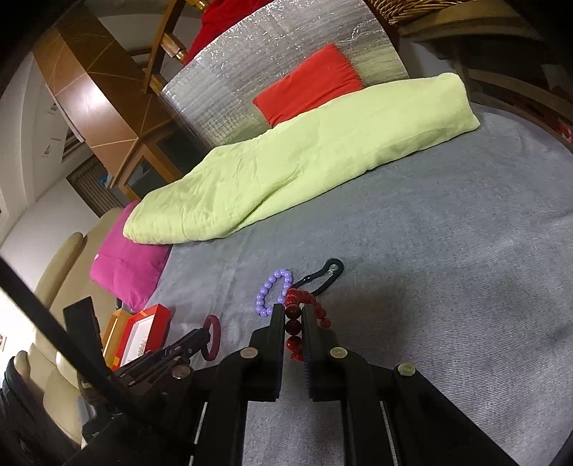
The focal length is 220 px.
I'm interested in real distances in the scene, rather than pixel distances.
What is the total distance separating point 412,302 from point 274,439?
16.8 cm

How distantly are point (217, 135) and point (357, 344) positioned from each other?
1070mm

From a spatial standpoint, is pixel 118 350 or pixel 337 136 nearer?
pixel 337 136

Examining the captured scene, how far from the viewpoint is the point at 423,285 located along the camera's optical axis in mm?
163

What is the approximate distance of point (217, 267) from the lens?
0.40 metres

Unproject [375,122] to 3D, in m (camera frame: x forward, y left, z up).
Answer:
(0.281, -0.132, 0.203)

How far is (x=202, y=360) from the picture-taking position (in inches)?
10.10

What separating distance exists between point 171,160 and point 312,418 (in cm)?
108.5

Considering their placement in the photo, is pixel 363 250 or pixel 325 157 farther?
pixel 325 157

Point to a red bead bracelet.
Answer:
(315,304)

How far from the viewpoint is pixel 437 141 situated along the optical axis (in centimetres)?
25.6

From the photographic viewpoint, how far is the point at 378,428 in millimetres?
40

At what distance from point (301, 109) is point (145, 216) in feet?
2.07

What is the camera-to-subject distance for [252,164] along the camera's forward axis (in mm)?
430

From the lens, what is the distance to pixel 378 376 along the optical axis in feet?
0.21

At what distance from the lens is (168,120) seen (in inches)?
33.20

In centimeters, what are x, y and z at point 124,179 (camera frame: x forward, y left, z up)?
(89.9, 90.3, 39.7)

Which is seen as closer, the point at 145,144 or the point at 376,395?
the point at 376,395
